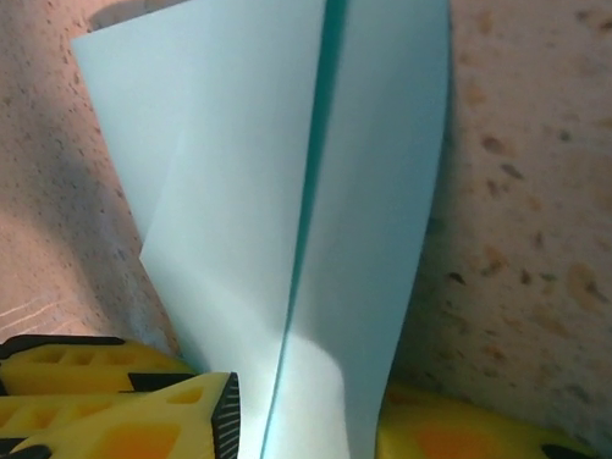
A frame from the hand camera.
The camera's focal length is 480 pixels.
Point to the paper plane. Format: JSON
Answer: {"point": [296, 165]}
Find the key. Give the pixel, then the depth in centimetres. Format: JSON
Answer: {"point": null, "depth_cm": null}
